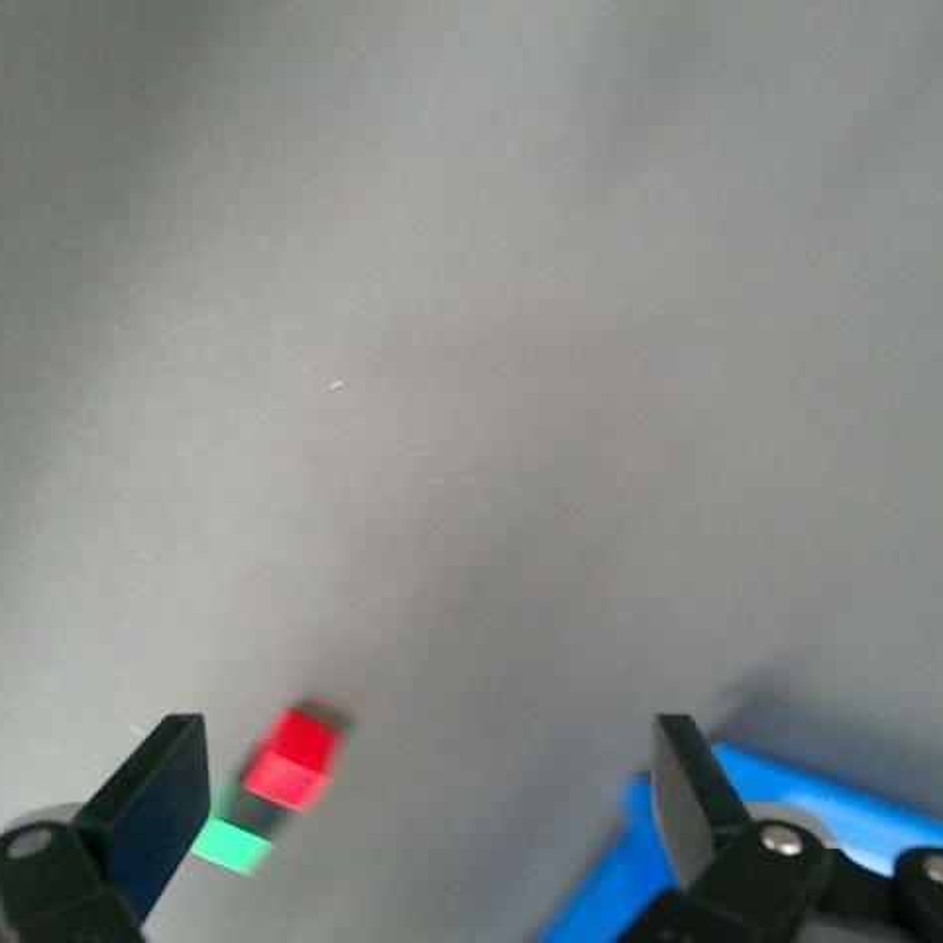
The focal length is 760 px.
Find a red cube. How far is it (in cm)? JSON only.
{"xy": [291, 771], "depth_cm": 43.5}
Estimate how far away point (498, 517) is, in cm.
40.2
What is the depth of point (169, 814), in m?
0.133
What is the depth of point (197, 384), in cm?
36.9
